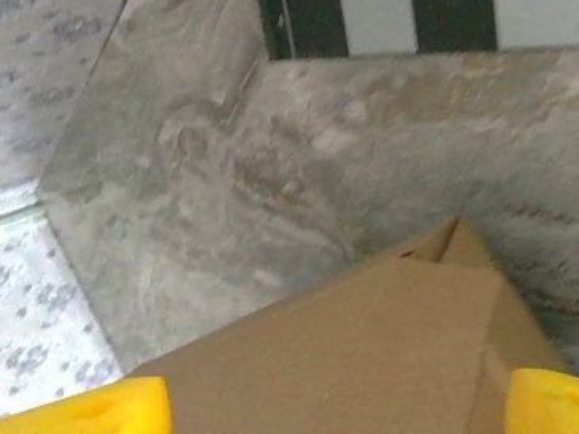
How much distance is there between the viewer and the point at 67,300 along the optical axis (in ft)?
2.892

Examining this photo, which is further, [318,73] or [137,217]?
[137,217]

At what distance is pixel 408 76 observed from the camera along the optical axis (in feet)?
1.036

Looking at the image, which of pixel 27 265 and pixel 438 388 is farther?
pixel 27 265

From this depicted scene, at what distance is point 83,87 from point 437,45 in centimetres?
46.6

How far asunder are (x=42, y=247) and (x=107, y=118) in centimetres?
34.9

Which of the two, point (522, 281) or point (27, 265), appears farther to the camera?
point (27, 265)

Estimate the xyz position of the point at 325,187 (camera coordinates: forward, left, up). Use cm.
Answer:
(40.1, -2.4, 1.9)

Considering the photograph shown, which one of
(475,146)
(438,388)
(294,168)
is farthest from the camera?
(294,168)

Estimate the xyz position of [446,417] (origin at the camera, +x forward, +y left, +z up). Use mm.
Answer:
(162, -41, -52)

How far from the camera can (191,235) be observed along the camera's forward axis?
0.568 metres

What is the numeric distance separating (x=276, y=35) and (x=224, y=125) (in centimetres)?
15.1

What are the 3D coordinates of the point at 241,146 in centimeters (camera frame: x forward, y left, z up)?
(45.4, 3.4, 5.2)

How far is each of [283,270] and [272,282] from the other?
23mm

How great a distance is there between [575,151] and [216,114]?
0.902 ft

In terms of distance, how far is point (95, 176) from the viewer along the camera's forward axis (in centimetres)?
68.7

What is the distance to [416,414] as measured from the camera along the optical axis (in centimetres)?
16.9

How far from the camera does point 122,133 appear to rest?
23.48 inches

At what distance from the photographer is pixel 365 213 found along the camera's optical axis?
1.249ft

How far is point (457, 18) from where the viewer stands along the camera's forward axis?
0.773 feet

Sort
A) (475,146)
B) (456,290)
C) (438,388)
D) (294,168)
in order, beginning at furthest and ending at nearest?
(294,168) → (475,146) → (456,290) → (438,388)

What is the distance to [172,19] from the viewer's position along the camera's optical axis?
0.464m

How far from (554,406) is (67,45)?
0.535 metres
